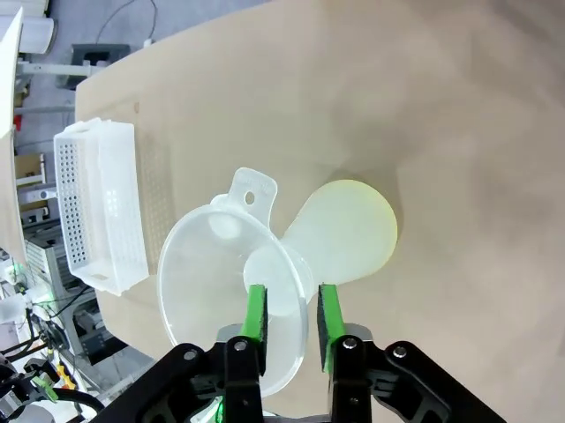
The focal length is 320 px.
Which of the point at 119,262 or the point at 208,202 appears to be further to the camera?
the point at 119,262

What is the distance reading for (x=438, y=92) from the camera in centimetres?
26.5

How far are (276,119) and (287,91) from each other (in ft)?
0.113

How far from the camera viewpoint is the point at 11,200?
3.346ft

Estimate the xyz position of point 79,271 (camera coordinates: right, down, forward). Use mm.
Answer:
(-410, 110, 548)

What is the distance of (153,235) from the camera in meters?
0.495

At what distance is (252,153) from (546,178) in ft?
1.064

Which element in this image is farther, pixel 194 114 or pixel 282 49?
pixel 194 114

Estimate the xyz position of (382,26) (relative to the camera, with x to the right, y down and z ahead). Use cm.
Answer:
(10.0, -19.4, 27.5)

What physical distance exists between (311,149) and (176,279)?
0.218 meters

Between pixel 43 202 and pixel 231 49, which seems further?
pixel 43 202

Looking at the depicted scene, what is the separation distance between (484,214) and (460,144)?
0.071m

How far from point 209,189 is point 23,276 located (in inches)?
75.36

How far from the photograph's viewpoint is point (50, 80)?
2.318 m

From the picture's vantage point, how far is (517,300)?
0.258 metres

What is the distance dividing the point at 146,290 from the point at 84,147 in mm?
316

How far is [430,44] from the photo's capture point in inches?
10.11

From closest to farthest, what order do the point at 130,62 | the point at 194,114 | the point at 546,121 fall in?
the point at 546,121 < the point at 194,114 < the point at 130,62

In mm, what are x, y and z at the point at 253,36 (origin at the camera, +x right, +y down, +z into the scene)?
(-36, -219, 344)

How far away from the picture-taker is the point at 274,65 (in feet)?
1.115

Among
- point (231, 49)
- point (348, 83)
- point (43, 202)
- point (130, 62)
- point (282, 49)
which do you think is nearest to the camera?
point (348, 83)

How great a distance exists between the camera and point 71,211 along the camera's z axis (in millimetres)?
559

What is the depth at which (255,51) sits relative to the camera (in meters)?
0.347
